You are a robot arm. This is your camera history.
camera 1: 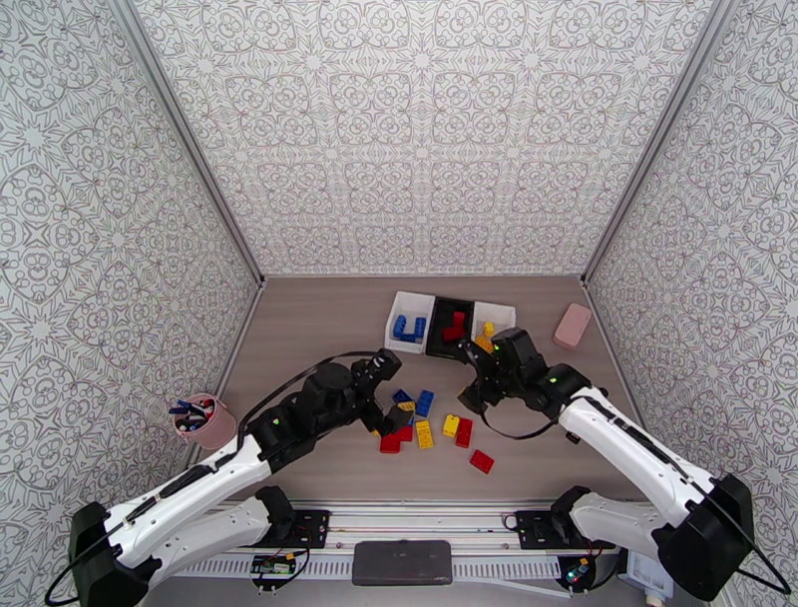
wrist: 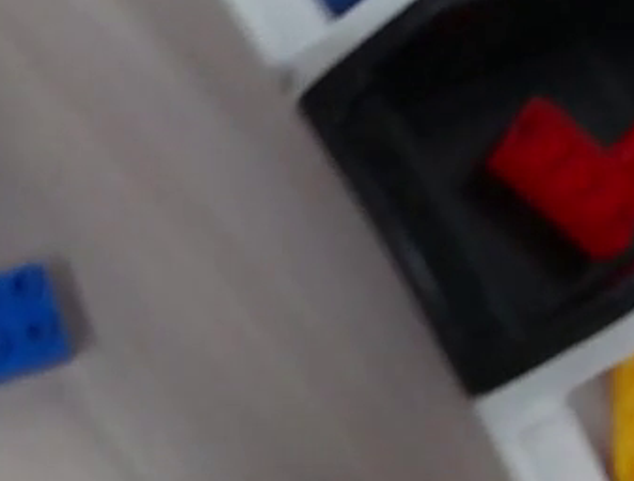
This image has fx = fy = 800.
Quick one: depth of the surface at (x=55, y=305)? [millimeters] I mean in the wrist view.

242 mm

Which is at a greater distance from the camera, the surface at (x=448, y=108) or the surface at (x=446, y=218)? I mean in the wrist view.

the surface at (x=448, y=108)

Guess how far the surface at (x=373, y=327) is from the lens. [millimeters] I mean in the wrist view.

284 mm

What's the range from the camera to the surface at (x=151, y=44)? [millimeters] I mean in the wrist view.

306 mm

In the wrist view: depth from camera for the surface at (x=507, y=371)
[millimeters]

249 mm

